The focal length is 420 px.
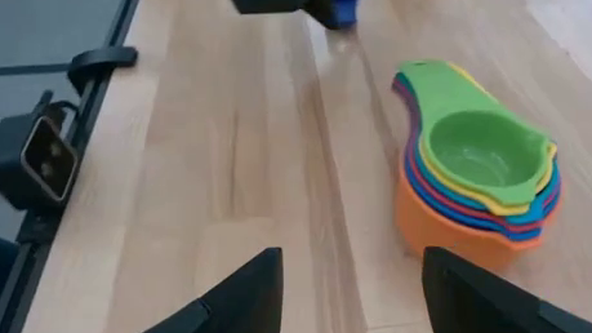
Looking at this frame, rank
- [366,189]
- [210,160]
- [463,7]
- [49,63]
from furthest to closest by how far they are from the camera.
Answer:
1. [49,63]
2. [463,7]
3. [210,160]
4. [366,189]

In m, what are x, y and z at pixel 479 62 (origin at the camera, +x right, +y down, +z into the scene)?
(0.167, -0.094, 0.380)

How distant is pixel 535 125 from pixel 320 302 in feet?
0.734

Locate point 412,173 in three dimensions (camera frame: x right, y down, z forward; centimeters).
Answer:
(6.1, 0.4, 21.7)

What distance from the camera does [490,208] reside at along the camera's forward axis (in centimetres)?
18.9

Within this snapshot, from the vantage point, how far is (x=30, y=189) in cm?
25.9

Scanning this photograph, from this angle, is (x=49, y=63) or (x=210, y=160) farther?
(x=49, y=63)

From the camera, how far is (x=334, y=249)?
0.252 metres

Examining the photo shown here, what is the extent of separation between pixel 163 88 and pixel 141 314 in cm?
20.9

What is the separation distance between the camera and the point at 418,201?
21.0 centimetres

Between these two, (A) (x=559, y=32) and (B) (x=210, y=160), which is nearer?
(B) (x=210, y=160)

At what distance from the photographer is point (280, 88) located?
0.366 m

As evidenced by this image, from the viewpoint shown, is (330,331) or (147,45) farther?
(147,45)

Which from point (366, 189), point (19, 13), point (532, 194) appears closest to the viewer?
point (532, 194)

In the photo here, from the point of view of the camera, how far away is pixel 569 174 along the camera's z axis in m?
0.285

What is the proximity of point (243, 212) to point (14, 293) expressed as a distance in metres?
0.140

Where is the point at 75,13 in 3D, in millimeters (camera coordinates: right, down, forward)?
(-1210, -836, 2382)

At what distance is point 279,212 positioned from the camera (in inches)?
10.77

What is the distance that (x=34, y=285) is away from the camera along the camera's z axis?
0.246m

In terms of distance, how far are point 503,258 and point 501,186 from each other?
1.51 inches

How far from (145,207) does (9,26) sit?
8.504 ft

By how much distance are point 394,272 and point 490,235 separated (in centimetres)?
6.5

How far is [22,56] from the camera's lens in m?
2.101
